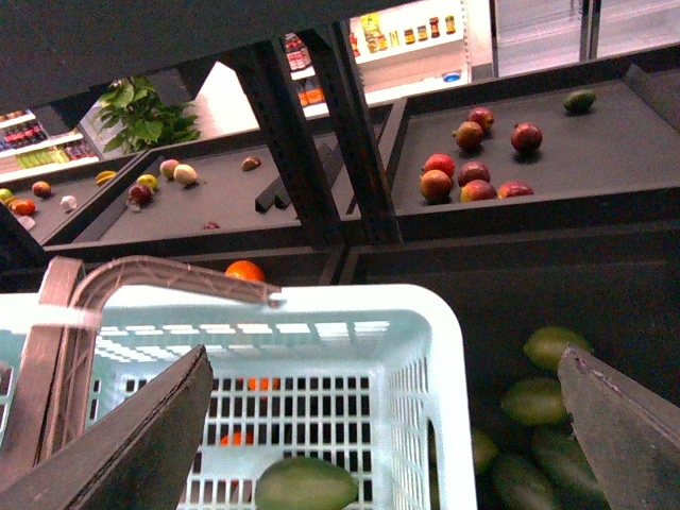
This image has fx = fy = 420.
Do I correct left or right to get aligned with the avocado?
left
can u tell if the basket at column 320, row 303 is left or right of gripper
left
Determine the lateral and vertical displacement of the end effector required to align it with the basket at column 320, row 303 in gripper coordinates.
left by 2.2 centimeters; down by 10.0 centimeters
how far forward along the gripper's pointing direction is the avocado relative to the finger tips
16.5 centimeters
